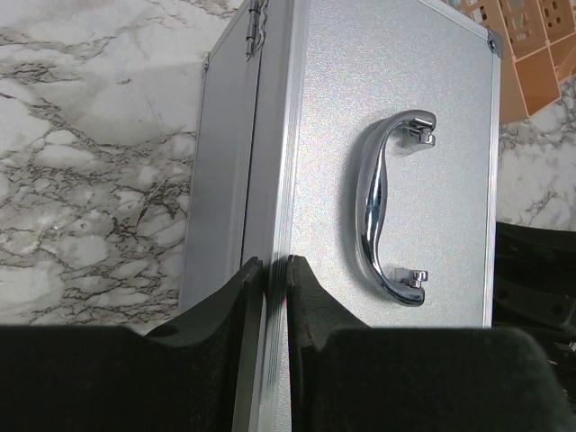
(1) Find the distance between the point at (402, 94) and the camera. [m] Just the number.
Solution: 0.183
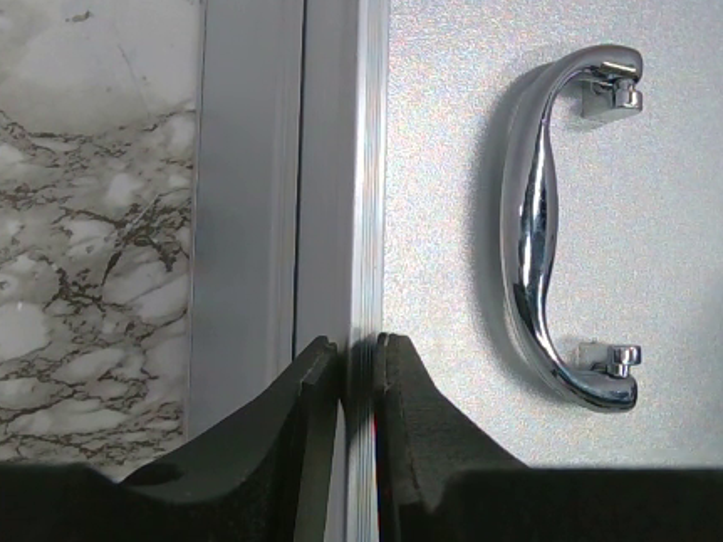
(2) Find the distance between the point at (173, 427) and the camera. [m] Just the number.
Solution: 0.283
